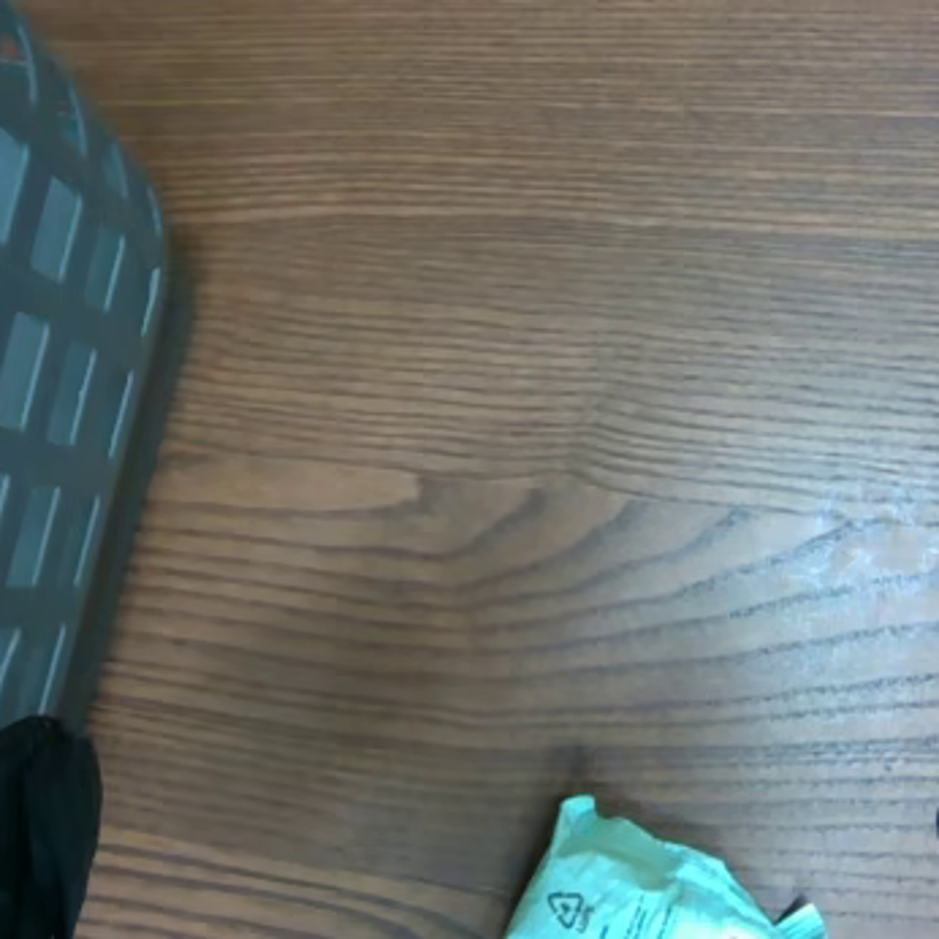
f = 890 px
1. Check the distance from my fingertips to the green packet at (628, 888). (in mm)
162
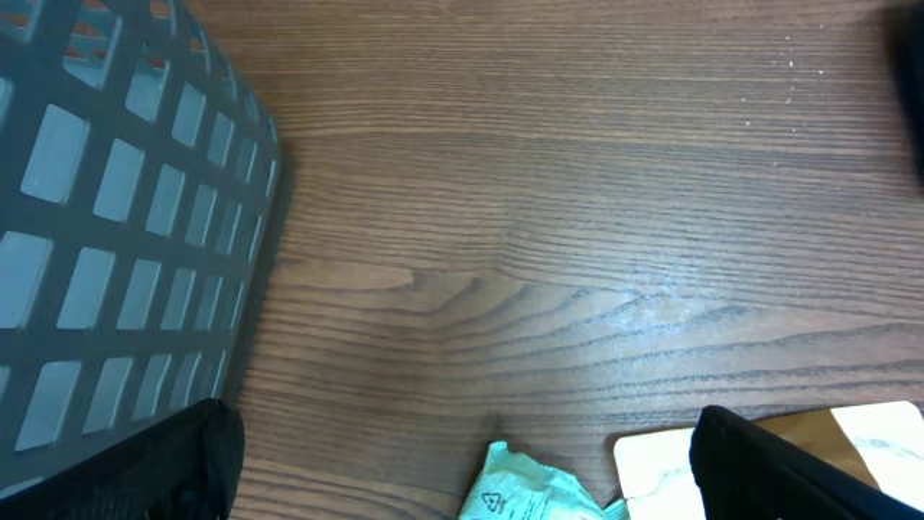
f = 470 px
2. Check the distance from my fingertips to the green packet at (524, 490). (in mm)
162
